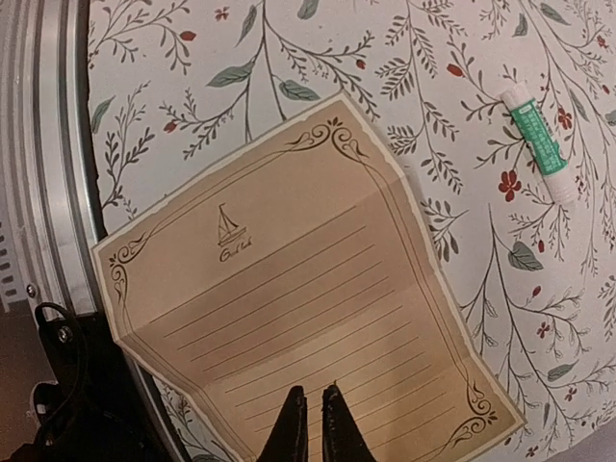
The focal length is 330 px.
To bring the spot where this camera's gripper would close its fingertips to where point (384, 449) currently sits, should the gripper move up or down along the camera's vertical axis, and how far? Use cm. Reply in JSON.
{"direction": "down", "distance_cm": 8.5}

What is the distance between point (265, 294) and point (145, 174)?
10.1 cm

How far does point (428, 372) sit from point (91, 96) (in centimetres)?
28.8

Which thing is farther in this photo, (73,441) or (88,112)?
(88,112)

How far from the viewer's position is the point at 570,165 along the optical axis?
179 mm

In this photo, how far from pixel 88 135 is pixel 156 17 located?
90 mm

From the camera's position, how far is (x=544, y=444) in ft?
0.646

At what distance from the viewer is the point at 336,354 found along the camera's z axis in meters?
0.189

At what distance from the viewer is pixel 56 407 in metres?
0.190

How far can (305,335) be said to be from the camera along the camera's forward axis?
7.31 inches

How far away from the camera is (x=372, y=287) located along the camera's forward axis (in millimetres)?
179

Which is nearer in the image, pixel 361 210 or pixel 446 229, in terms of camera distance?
pixel 361 210

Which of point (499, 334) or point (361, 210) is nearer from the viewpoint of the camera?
point (361, 210)

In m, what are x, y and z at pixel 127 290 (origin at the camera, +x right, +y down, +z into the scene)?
(-0.105, 0.035, 0.169)

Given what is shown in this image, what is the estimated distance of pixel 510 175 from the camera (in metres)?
0.180

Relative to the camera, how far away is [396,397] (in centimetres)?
19.0

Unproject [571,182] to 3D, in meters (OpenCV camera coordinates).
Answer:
(0.166, -0.029, 0.161)

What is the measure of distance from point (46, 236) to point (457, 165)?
0.277 meters

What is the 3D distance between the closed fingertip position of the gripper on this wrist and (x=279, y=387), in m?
0.109

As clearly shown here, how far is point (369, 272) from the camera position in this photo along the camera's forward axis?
0.571 feet

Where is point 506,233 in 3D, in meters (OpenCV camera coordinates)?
(0.125, 0.003, 0.182)

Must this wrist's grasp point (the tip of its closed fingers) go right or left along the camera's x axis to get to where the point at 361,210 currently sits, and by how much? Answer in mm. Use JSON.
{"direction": "right", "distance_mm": 24}

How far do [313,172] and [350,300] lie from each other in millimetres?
74

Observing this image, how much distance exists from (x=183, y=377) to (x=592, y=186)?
31.6cm

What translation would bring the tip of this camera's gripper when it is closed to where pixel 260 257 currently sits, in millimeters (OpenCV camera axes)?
(-25, -38, 66)
